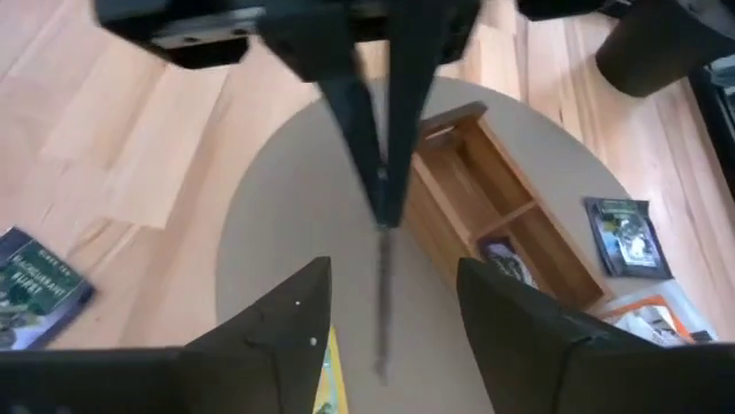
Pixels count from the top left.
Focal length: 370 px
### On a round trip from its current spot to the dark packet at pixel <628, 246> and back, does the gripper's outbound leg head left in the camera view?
No

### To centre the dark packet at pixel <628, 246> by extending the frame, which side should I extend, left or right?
Right

